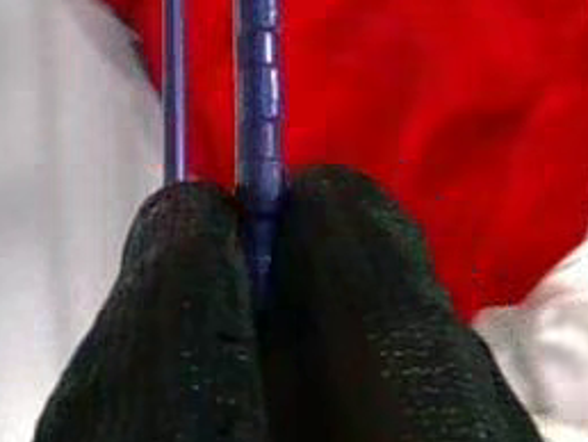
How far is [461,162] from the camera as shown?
0.868 ft

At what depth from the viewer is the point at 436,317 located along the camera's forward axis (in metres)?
0.07

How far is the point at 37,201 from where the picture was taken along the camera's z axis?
0.739ft

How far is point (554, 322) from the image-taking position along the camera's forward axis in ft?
0.92

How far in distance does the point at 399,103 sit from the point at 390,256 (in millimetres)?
197

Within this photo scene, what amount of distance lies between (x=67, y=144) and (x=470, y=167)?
4.33 inches

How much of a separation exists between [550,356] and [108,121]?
146mm

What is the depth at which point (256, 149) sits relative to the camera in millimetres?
93

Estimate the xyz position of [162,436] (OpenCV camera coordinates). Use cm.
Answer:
(-0.9, 1.4, 6.2)

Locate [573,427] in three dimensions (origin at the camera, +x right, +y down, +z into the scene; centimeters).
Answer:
(8.7, 6.5, 31.8)

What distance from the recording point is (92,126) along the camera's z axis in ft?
0.82

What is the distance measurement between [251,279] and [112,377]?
24 millimetres

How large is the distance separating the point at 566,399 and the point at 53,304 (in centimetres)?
16.8

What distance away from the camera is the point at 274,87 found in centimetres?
9.5

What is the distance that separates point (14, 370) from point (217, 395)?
5.98 inches

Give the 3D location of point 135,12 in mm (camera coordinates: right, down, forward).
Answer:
(-46, -60, 259)

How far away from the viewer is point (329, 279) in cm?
7.7

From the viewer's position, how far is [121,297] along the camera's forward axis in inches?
2.94
